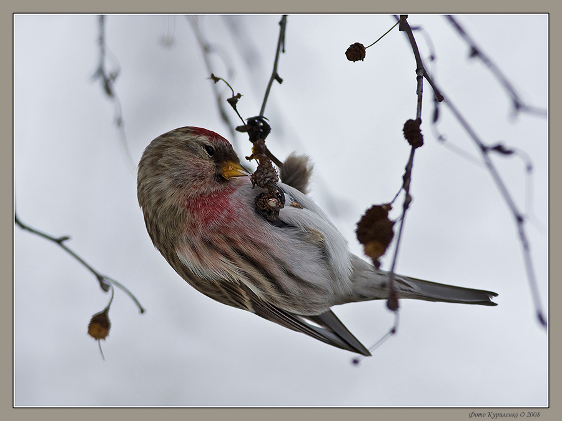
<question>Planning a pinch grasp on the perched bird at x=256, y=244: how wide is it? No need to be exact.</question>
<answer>0.05 metres.</answer>
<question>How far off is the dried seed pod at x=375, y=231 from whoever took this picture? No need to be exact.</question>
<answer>0.18 metres.</answer>
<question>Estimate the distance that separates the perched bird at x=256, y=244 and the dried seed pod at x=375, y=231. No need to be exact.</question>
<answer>0.06 metres.</answer>
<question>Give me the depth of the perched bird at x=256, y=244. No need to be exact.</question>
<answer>0.23 metres.</answer>
